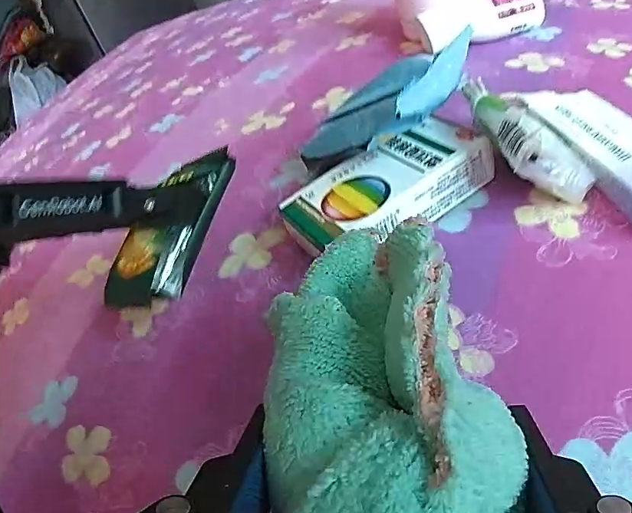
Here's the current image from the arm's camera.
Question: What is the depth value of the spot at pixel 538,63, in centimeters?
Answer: 31.9

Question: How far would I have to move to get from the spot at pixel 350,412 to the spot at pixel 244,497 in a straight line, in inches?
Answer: 1.1

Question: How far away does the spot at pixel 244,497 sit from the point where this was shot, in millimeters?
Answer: 83

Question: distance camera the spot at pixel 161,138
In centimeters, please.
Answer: 45.5

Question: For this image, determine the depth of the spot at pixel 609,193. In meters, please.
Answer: 0.196

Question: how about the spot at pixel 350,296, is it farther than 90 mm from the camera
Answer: Yes.

